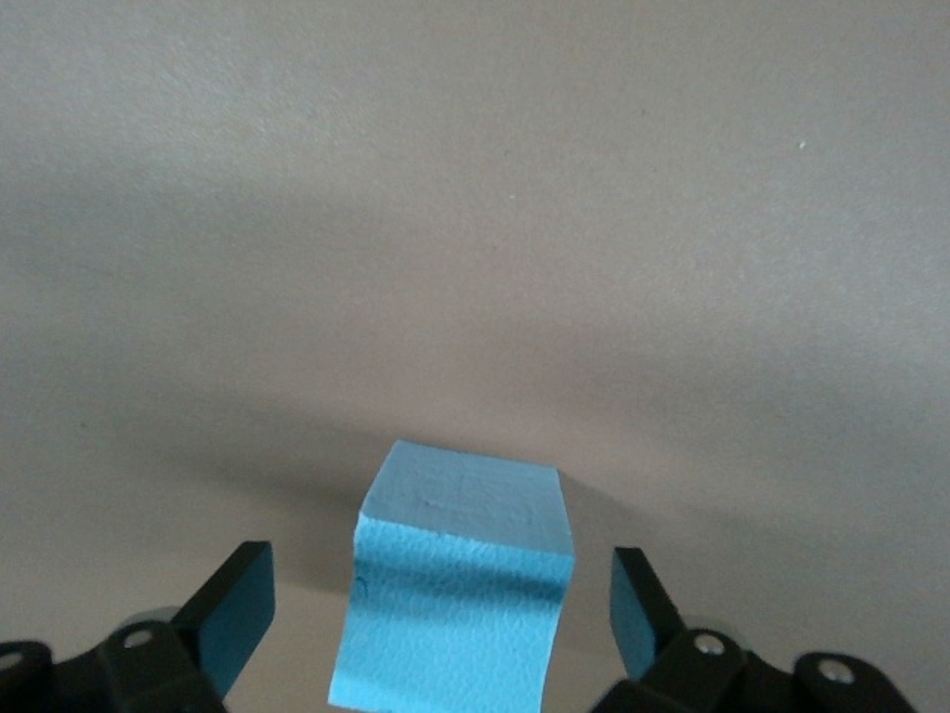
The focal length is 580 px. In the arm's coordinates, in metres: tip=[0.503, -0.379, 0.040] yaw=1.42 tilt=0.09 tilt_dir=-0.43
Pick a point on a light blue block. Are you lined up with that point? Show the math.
Light blue block: at (463, 542)
Spot straight below the gripper: (443, 580)
Offset right in the image: about 0.008 m
Offset up in the image: about 0.023 m
Image right, in the arm's axes = (cos(yaw), sin(yaw)) = (cos(1.42), sin(1.42)) = (0.150, 0.989)
Image up, in the arm's axes = (-sin(yaw), cos(yaw)) = (-0.989, 0.150)
Move = offset right * image right + offset up * image up = 0.008 * (0.150, 0.989) + 0.023 * (-0.989, 0.150) = (-0.022, 0.011) m
New position = tip + move = (0.503, -0.379) + (-0.022, 0.011) = (0.481, -0.368) m
Distance to move = sqrt((-0.022)^2 + 0.011^2) = 0.025 m
Lined up (within 0.02 m)? 0.025 >= 0.02, so no
